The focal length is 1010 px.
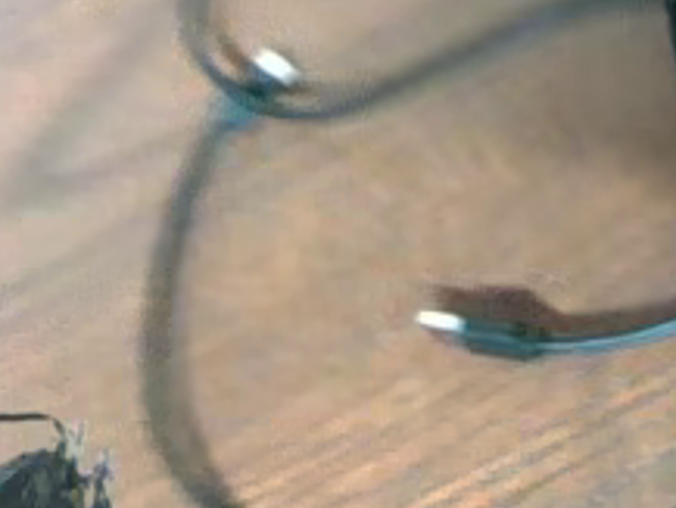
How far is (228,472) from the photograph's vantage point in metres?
0.314

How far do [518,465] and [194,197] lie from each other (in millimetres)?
142

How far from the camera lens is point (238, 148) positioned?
34.1 centimetres

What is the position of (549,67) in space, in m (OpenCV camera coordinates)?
(0.062, -0.055, 0.289)

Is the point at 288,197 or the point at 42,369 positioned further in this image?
the point at 42,369

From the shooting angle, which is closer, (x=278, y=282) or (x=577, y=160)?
(x=577, y=160)

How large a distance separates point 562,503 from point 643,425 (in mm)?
29

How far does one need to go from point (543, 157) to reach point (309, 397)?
0.097m

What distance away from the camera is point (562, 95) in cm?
28.5

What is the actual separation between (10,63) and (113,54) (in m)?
0.049

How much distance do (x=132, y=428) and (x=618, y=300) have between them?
0.158 m

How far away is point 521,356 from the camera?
0.893ft

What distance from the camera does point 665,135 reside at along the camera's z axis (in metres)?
0.266

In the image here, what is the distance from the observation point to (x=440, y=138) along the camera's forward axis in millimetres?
303

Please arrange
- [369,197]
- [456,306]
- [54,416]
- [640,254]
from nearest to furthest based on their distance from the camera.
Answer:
[640,254] → [456,306] → [369,197] → [54,416]

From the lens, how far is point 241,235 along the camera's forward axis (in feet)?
1.090

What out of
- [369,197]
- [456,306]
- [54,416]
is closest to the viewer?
[456,306]

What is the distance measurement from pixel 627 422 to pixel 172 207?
0.168 metres

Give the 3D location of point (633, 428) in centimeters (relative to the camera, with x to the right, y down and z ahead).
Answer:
(7.6, 4.5, 25.4)

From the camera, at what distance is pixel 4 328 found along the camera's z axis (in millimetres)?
374

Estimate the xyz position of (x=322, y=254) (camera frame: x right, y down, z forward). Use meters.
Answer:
(-0.003, 0.000, 0.315)

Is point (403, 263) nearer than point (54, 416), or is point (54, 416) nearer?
point (403, 263)

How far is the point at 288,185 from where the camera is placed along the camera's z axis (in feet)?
1.075
